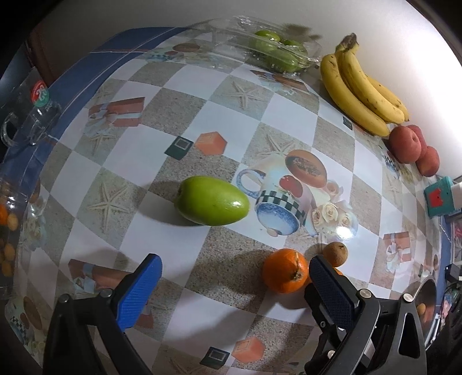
Input: Suppose the green fruit located at 206,199 gets carried past the small brown fruit located at 335,251 to its far side. Would it go right or left across the image?
Output: right
Input: If the column index for the small brown fruit located at 335,251 were accidentally copied from the green fruit located at 206,199, would it be too small or too large, with columns numbered left to right?
Output: too small
